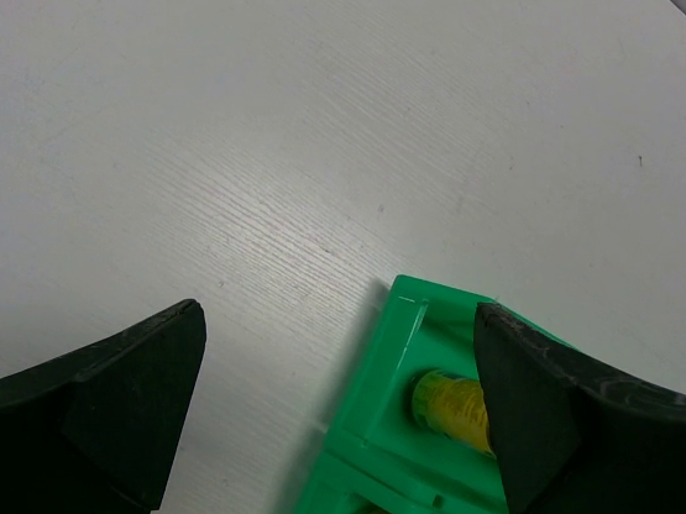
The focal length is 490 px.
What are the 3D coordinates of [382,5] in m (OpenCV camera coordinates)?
(0.030, -0.192, 0.369)

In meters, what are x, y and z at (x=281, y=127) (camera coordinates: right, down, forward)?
(-0.042, -0.089, 0.337)

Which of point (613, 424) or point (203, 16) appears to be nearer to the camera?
point (613, 424)

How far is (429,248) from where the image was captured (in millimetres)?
360

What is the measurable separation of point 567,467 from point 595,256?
0.369m

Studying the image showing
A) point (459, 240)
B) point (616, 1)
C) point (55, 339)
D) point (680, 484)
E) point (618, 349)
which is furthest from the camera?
point (616, 1)

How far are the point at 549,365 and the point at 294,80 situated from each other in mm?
299

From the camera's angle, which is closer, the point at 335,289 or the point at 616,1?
the point at 335,289

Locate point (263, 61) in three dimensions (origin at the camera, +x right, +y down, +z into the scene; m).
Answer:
(-0.055, -0.136, 0.338)

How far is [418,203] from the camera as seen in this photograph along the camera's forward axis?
361 mm

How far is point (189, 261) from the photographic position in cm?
31.1

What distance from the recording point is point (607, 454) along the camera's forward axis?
0.069 m

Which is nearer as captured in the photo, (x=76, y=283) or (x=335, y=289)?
(x=76, y=283)

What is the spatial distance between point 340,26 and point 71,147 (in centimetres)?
20.3

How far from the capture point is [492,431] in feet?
0.416

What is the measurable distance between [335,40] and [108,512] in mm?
336

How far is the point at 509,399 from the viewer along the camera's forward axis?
4.41 inches

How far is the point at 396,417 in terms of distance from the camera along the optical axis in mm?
338

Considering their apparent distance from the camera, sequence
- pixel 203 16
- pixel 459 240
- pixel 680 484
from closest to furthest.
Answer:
pixel 680 484, pixel 203 16, pixel 459 240

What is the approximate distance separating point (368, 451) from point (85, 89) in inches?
11.03

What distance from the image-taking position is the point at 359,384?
0.306 m

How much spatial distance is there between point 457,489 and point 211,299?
0.654 feet

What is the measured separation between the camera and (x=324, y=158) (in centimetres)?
34.3
